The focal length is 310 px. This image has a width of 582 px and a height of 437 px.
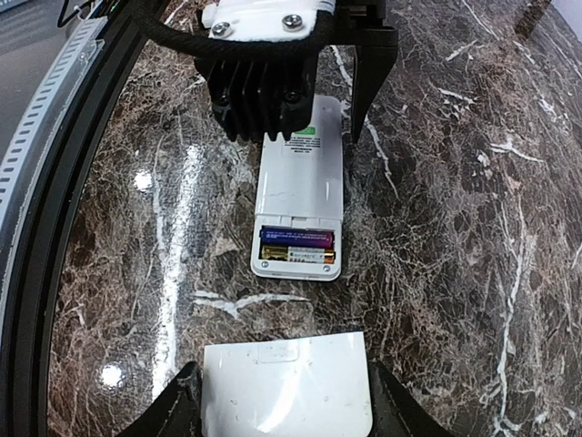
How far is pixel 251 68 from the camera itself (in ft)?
0.284

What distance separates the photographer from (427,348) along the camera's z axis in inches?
6.95

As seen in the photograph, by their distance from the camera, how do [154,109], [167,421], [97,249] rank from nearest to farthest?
[167,421] < [97,249] < [154,109]

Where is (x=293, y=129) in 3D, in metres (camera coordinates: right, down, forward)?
(0.004, -0.030, 0.102)

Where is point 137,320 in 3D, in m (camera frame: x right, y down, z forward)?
(-0.095, 0.066, 0.182)

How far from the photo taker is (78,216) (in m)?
0.207

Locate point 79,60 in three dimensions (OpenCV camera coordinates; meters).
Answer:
(-0.226, -0.177, 0.265)

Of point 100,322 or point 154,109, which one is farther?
point 154,109

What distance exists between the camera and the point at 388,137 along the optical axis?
0.231m

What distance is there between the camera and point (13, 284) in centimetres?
18.5

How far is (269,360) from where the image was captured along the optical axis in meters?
0.088

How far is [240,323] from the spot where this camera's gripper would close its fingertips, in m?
0.094

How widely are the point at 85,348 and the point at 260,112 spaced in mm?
194

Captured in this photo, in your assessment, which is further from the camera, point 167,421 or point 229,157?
point 229,157

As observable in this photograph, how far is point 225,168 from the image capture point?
0.220m

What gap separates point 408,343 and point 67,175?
290 millimetres

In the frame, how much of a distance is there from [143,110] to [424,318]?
0.272 m

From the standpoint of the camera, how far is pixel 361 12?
0.127 m

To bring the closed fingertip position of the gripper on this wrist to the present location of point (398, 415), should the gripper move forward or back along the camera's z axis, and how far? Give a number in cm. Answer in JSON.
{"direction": "back", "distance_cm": 3.1}

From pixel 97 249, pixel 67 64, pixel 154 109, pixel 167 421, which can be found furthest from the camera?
pixel 67 64

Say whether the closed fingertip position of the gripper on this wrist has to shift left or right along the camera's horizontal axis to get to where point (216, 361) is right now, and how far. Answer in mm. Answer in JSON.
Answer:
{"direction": "left", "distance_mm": 22}

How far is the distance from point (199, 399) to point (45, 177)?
0.244 m

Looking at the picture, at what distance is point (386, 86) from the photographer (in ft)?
0.821

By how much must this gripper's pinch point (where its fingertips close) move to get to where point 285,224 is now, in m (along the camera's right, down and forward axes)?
(0.001, -0.049, 0.093)

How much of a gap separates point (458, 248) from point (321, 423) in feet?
0.570

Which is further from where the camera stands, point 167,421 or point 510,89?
point 510,89

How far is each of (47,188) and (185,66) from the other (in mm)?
166
